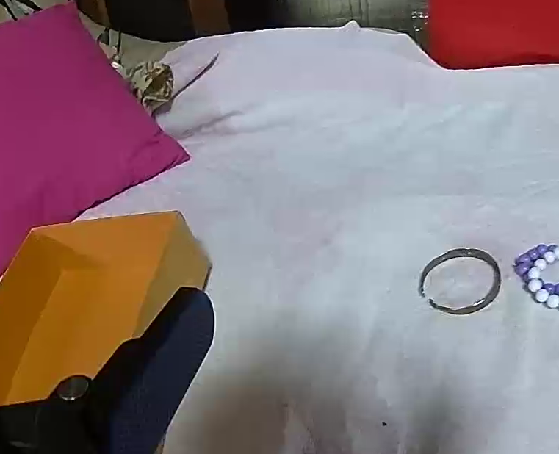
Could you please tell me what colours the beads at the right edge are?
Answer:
The beads are purple and white.
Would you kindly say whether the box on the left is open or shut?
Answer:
It's open.
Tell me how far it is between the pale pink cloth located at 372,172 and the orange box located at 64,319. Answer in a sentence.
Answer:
The real-world distance between the pale pink cloth located at 372,172 and the orange box located at 64,319 is approximately 14.0 inches.
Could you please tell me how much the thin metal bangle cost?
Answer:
Can't tell from the photo.
